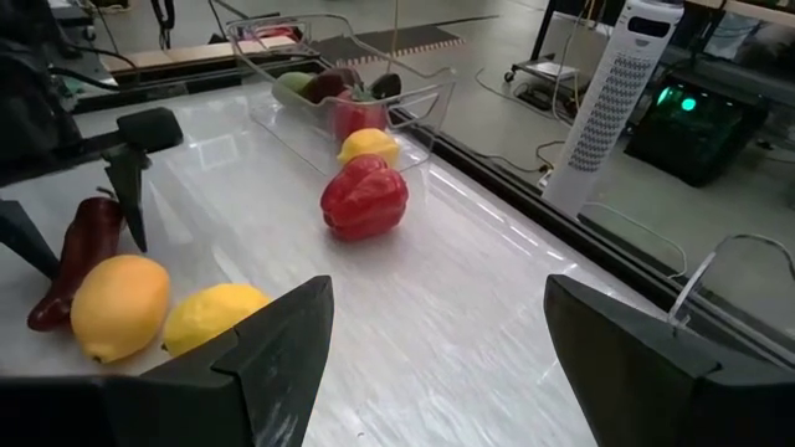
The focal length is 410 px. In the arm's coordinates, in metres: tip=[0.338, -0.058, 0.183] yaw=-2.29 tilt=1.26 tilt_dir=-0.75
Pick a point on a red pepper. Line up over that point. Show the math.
Red pepper: at (365, 194)
Where the gripper would land: below the picture
Offset right in the picture ≈ -0.029 m
Offset up in the picture ≈ 0.220 m
Picture right, in the arm's axes = (cos(yaw), sin(yaw)) = (cos(-2.29), sin(-2.29)) = (-0.659, -0.752)
Picture up, in the arm's axes = (-sin(yaw), cos(yaw)) = (0.752, -0.659)
Move = offset right × picture right + offset up × picture up = -0.029 × (-0.659, -0.752) + 0.220 × (0.752, -0.659) = (0.185, -0.123) m
New position = tip + move = (0.338, -0.058) + (0.185, -0.123) = (0.523, -0.181) m
Length of the move = √(0.185² + (-0.123)²) = 0.222 m
Lined up already (within 0.02 m)? 0.222 ≥ 0.02, so no
